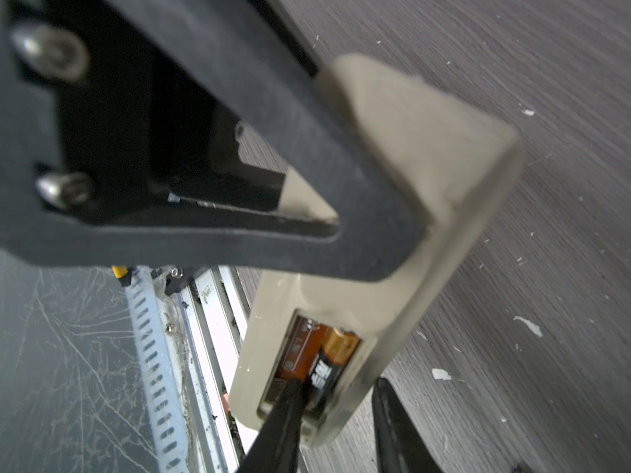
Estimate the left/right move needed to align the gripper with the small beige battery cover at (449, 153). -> Something like 22 millimetres right.
